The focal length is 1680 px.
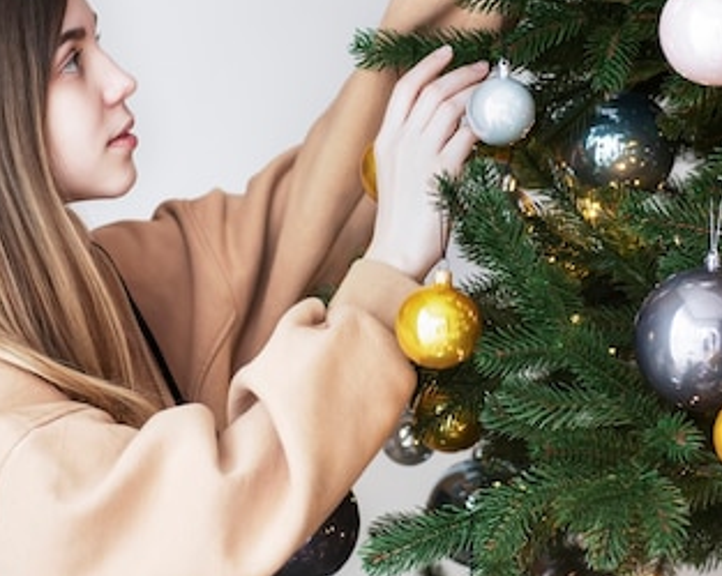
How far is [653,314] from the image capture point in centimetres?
90

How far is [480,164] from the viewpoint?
1.02m

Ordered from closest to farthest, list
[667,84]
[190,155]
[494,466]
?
[667,84] → [494,466] → [190,155]

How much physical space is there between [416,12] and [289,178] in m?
0.27

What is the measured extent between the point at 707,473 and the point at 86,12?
27.8 inches

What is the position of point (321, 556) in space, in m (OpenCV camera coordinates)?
(-0.03, 0.21, 1.29)

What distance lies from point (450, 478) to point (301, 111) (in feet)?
4.71

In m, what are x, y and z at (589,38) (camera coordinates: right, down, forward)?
(0.14, -0.15, 1.01)

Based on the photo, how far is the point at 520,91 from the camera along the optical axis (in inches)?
40.3

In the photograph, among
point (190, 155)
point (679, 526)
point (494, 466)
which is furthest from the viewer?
point (190, 155)

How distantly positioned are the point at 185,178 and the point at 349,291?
5.44ft

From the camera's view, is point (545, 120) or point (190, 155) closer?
point (545, 120)

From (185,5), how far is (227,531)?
1765 mm

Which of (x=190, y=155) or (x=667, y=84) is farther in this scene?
(x=190, y=155)

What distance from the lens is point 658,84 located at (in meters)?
1.14

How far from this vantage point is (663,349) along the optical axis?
0.89 metres

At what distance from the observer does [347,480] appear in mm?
1120

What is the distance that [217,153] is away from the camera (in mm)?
2745

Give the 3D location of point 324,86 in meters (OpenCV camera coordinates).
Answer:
(-0.06, -0.33, 2.72)

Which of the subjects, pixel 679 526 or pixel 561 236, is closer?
pixel 679 526

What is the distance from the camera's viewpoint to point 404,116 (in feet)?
3.68

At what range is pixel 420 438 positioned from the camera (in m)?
1.19

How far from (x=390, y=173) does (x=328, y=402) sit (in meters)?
0.16
